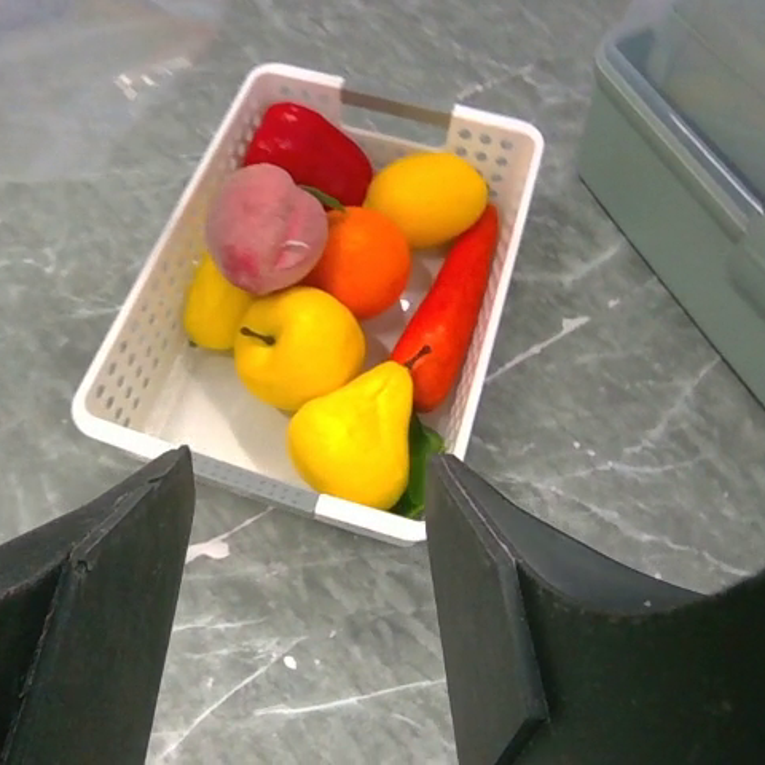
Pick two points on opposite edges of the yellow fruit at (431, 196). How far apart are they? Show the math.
Real span ≈ 6.7 cm
Edges: (393, 164), (467, 227)
Apparent span = √((467 − 393)² + (227 − 164)²) = 97 px
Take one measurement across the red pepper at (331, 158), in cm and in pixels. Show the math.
Real span ≈ 8.5 cm
Edges: (259, 129), (371, 174)
Apparent span = √((371 − 259)² + (174 − 129)²) = 121 px
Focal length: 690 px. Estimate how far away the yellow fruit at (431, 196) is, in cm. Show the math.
Depth = focal length × real span ÷ apparent span = 690 × 6.7 ÷ 97 = 47.7 cm
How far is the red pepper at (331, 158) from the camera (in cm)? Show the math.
Depth = focal length × real span ÷ apparent span = 690 × 8.5 ÷ 121 = 48.5 cm
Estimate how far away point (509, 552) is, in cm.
8.8
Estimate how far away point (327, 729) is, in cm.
38.0
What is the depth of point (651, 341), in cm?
48.7
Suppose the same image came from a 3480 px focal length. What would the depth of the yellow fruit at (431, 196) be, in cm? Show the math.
Depth = focal length × real span ÷ apparent span = 3480 × 6.7 ÷ 97 = 240.4 cm
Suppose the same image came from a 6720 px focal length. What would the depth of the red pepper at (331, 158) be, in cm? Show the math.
Depth = focal length × real span ÷ apparent span = 6720 × 8.5 ÷ 121 = 472.1 cm
